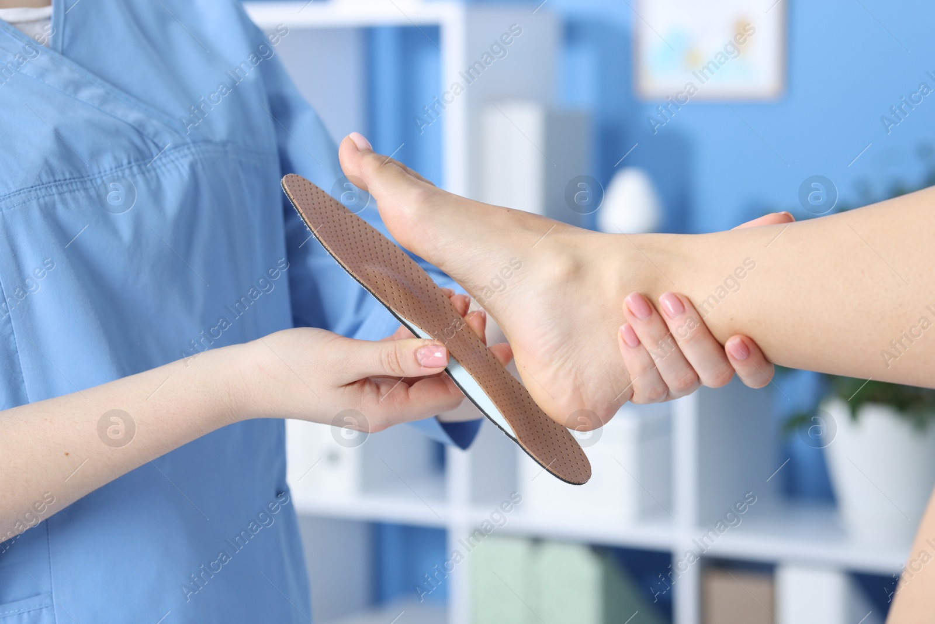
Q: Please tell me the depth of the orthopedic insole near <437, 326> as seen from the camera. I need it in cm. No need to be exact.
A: 80 cm
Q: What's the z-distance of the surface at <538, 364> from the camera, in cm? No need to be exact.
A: 86 cm
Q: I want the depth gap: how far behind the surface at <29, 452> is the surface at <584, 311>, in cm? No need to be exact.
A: 16 cm
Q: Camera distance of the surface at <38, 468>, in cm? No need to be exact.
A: 70 cm
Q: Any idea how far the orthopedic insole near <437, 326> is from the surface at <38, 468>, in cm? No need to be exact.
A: 23 cm
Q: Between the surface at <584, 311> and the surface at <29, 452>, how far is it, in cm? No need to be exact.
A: 33 cm
